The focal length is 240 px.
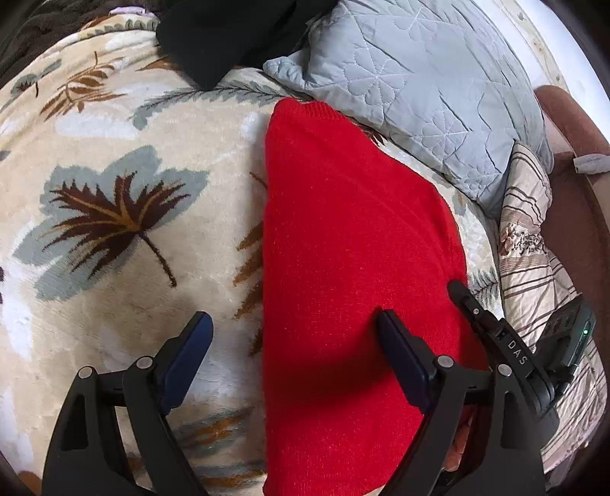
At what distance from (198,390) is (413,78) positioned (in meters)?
0.375

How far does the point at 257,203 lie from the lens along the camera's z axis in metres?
0.173

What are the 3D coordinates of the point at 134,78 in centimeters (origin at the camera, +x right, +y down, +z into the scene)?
(-19.4, -21.0, 17.8)

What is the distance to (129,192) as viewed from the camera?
5.37 inches

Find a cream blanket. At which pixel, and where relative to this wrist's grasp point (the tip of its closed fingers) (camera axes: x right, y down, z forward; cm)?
[126,305], offset (-9.9, -0.1, -1.9)

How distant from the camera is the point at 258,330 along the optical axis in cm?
13.9

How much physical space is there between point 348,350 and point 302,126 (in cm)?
16.8

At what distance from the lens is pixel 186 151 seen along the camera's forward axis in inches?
6.55

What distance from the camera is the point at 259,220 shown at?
0.168m

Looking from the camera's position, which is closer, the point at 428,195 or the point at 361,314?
the point at 361,314

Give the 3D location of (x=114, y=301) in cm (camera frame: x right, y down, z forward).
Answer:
(-10.8, 3.1, 10.9)

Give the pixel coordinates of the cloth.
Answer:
(225, 38)

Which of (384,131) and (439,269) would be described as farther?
(384,131)

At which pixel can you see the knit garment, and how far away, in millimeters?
(355, 248), 129 millimeters

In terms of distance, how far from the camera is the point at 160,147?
0.520 feet

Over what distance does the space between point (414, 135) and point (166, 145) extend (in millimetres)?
300

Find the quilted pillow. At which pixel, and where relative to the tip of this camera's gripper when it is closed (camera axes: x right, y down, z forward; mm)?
(412,95), offset (152, -231, 93)

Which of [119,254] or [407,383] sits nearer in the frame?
[407,383]

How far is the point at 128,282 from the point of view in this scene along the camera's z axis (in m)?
0.117

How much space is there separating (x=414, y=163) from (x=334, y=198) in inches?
9.21

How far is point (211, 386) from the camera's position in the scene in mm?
114
